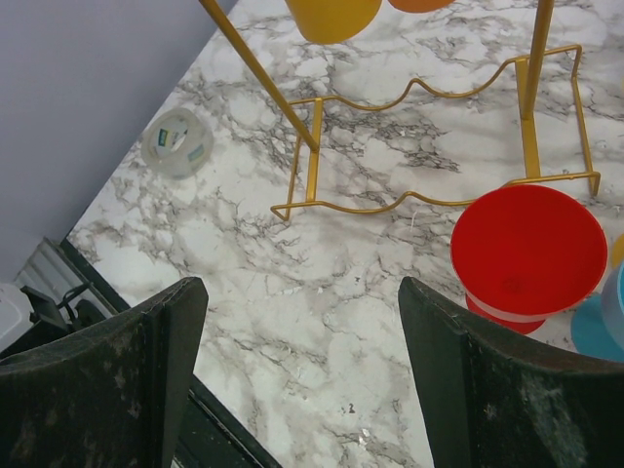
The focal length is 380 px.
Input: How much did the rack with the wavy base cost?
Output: Can't tell from the photo.
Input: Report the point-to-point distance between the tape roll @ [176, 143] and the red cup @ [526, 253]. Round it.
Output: Roughly 21 in.
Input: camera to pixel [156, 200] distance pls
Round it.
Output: Approximately 25 in.
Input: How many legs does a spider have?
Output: A spider has eight legs.
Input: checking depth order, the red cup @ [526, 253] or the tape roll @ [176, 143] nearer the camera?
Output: That would be the red cup.
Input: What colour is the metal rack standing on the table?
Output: The rack is gold.
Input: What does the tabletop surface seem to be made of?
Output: It looks like marble, or a material with a marble pattern.
